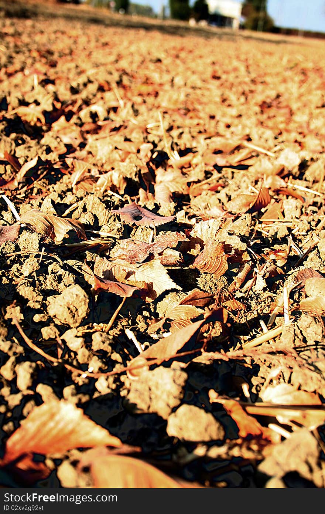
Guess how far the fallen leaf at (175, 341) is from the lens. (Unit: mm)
approximately 341 mm

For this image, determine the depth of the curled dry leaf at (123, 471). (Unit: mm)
approximately 261 mm

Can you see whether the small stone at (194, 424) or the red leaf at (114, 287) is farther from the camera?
the red leaf

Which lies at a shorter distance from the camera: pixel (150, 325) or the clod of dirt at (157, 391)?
the clod of dirt at (157, 391)

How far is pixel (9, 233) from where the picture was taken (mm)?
approximately 419 mm

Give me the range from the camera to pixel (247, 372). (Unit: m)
approximately 0.344 m

